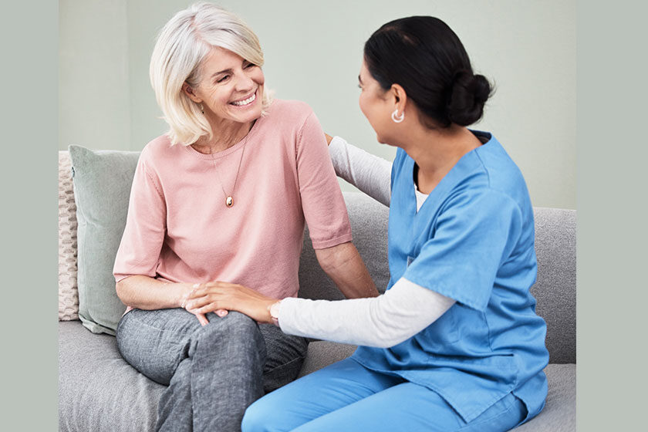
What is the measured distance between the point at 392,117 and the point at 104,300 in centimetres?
110

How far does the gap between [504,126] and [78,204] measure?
1.40 metres

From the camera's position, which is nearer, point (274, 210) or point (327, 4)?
point (274, 210)

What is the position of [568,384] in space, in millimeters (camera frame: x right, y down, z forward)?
(561, 387, 1508)

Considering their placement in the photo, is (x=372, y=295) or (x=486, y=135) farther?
(x=372, y=295)

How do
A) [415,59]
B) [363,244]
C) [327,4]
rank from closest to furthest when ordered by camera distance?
[415,59] < [363,244] < [327,4]

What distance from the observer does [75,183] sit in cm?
189

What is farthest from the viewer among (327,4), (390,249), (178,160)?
(327,4)

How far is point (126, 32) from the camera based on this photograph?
3330 mm

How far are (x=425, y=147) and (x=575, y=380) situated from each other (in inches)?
28.1

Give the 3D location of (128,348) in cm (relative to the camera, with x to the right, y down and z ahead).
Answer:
(-48, 33, 162)

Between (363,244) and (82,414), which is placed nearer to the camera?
(82,414)

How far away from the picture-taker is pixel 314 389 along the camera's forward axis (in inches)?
50.8

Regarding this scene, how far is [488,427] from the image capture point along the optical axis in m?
1.17

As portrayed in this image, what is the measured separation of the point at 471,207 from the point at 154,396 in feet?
2.84

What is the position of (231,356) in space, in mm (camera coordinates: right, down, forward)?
(-185, 283, 1317)

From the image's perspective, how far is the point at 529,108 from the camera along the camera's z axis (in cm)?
219

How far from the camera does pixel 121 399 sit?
152 cm

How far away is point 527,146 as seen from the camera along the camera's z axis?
7.31 feet

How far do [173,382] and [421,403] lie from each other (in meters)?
0.54

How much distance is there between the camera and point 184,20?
153cm

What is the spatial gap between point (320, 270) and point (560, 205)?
86cm

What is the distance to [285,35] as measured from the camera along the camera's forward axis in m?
2.79
